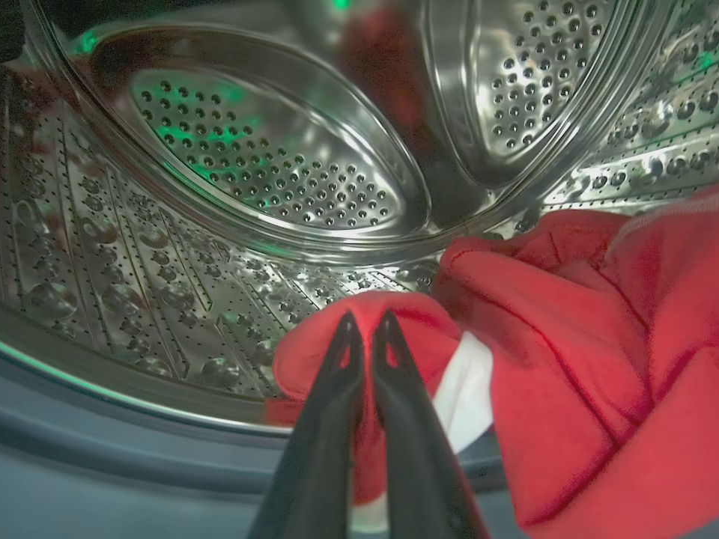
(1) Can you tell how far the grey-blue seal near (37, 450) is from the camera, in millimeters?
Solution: 121 mm
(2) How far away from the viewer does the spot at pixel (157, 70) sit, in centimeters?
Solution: 31.3 cm
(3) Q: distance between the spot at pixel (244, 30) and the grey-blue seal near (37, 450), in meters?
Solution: 0.327 m
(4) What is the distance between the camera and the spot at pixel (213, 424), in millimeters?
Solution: 169 mm
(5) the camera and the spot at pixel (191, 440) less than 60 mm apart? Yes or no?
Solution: no
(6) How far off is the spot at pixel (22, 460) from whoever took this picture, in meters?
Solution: 0.116 m
